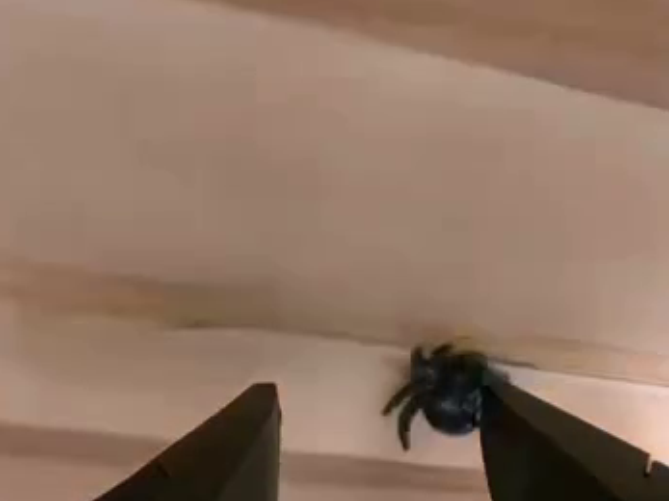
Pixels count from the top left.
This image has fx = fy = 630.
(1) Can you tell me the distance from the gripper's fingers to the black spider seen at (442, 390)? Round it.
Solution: 1 centimetre
